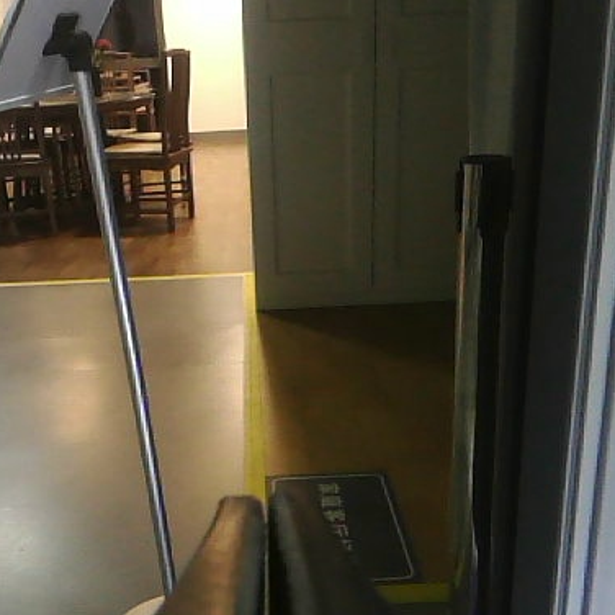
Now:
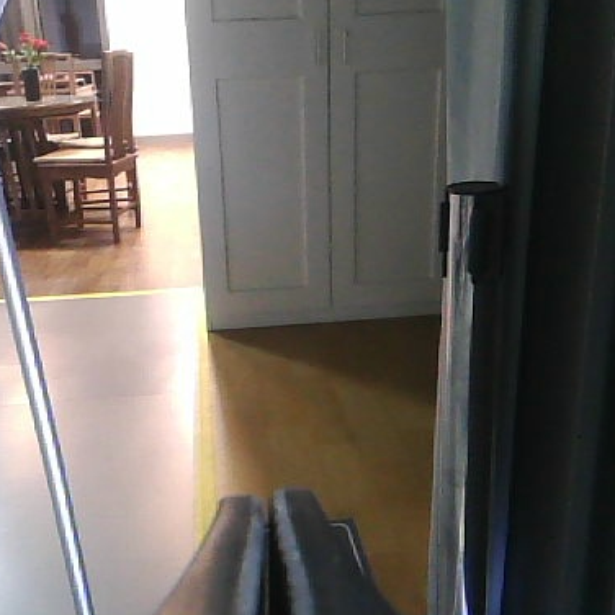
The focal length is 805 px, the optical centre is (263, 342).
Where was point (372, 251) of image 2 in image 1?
[412, 237]
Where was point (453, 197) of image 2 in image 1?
[467, 166]
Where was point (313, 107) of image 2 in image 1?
[359, 102]
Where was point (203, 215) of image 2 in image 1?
[255, 202]
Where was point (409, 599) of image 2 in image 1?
[433, 534]
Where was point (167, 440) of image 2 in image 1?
[219, 403]
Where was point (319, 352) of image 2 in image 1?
[360, 330]
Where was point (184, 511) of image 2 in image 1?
[234, 460]
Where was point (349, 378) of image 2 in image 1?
[387, 353]
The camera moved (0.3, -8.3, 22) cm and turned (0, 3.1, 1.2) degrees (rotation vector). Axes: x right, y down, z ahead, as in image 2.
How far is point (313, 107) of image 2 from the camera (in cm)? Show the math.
In image 1: (359, 102)
Lens distortion: small
Without the rotation = (359, 102) rotated by (0, -3.1, -1.2) degrees = (310, 102)
Parallax in y = 102 − 107 = -5 px, too small to triangulate
Depth by eye ≈ 278.4 cm
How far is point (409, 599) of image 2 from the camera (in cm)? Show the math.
In image 1: (433, 534)
Lens distortion: small
Without the rotation = (433, 534) rotated by (0, -3.1, -1.2) degrees = (392, 529)
Parallax in y = 529 − 599 = -70 px
Pixels from centre = 529 − 342 = 187 px
Depth = (focal length × move down − pixels from centre × move ahead) ÷ parallax = (805 × (-8.3) − 187 × 22) ÷ (-70) = (-6681.5 − 4114) ÷ (-70) = -10795.5 ÷ (-70) = 154.2 cm
